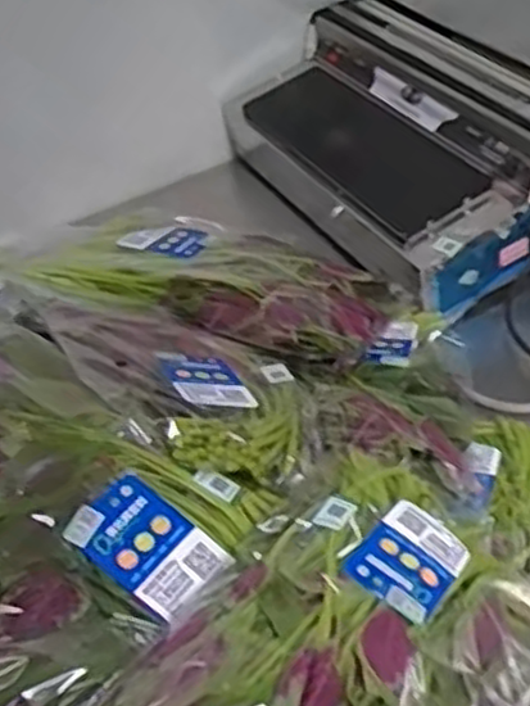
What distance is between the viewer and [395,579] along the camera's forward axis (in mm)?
538

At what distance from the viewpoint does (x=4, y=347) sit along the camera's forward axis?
0.680 metres

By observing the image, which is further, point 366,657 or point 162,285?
point 162,285

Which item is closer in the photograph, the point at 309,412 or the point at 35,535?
the point at 35,535

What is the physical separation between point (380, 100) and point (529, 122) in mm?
248

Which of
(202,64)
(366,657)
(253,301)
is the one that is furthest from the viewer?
(202,64)

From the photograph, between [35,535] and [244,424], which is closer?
[35,535]

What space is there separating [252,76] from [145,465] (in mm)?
766

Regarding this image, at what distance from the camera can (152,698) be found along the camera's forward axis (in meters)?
0.462

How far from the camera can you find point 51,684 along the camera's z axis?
19.58 inches

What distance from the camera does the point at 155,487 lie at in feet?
1.977

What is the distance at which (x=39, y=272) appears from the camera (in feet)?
2.988

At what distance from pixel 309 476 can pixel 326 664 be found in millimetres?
194

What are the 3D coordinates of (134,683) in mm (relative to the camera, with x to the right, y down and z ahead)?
(-69, 175, 477)

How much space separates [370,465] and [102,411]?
0.651ft

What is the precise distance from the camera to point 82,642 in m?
0.522

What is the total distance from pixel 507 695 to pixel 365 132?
0.668 meters

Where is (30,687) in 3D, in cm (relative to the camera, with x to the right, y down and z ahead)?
(-12.7, 18.2, 49.5)

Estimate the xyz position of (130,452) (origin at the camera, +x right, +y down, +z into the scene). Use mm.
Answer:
(-91, 67, 608)

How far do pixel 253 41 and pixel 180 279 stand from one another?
0.481 m

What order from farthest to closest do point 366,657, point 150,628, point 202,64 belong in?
point 202,64 > point 150,628 > point 366,657

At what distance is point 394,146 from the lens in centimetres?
101.6

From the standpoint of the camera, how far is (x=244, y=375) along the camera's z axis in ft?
2.478
